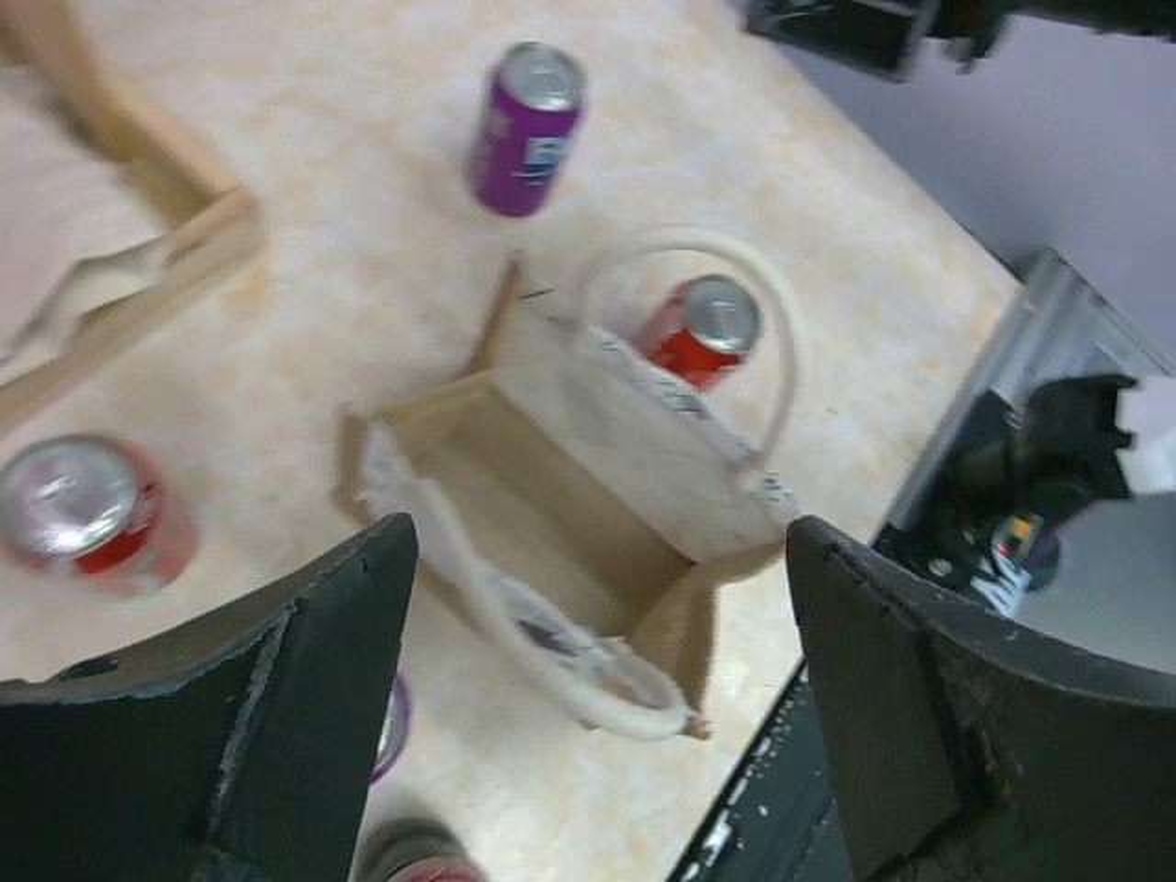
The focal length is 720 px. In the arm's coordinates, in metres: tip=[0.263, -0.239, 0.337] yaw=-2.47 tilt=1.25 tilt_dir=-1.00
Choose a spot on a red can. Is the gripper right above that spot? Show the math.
Red can: at (704, 331)
Going straight down, the gripper lands at: (457, 654)
Error right in the image ≈ 0.123 m
Error up in the image ≈ 0.179 m
Image right, in the arm's axes = (cos(yaw), sin(yaw)) = (cos(-2.47), sin(-2.47)) = (-0.783, -0.622)
Image up, in the arm's axes = (-sin(yaw), cos(yaw)) = (0.622, -0.783)
Move = error right * image right + error up * image up = 0.123 * (-0.783, -0.622) + 0.179 * (0.622, -0.783) = (0.015, -0.217) m
Target = tip + move = (0.263, -0.239) + (0.015, -0.217) = (0.278, -0.456) m
Distance to move = sqrt(0.015^2 + (-0.217)^2) = 0.218 m
Lined up (within 0.02 m)? 0.218 >= 0.02, so no
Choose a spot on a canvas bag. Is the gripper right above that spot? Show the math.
Canvas bag: at (614, 432)
Going straight down, the gripper lands at: (457, 654)
Error right in the image ≈ 0.082 m
Error up in the image ≈ 0.130 m
Image right, in the arm's axes = (cos(yaw), sin(yaw)) = (cos(-2.47), sin(-2.47)) = (-0.783, -0.622)
Image up, in the arm's axes = (-sin(yaw), cos(yaw)) = (0.622, -0.783)
Move = error right * image right + error up * image up = 0.082 * (-0.783, -0.622) + 0.130 * (0.622, -0.783) = (0.017, -0.153) m
Target = tip + move = (0.263, -0.239) + (0.017, -0.153) = (0.280, -0.392) m
Distance to move = sqrt(0.017^2 + (-0.153)^2) = 0.154 m
Lined up (within 0.02 m)? 0.154 >= 0.02, so no
